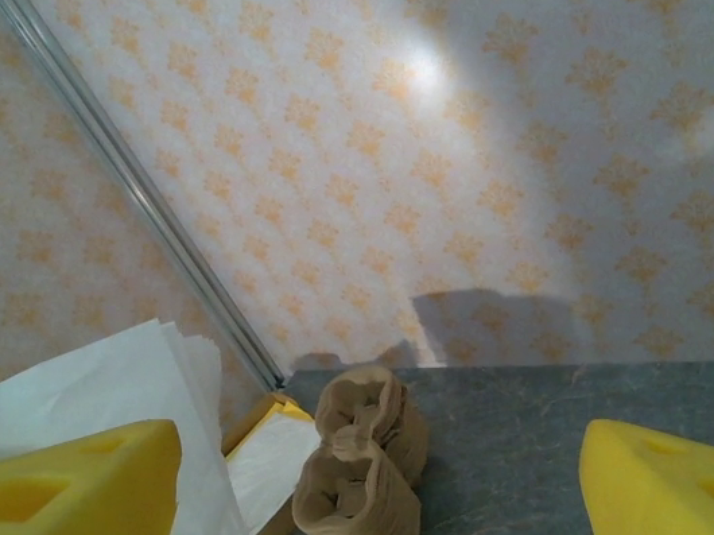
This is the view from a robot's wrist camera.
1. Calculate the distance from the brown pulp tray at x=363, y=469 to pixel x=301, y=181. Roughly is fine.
~0.40 m
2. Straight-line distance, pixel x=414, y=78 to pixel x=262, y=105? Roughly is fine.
~0.23 m
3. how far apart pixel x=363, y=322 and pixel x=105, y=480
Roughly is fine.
~0.83 m
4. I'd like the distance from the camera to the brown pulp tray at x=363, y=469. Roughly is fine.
~0.61 m
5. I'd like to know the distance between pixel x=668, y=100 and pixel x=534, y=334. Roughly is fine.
~0.37 m
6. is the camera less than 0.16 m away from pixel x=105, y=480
Yes
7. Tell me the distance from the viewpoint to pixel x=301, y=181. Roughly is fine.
~0.77 m
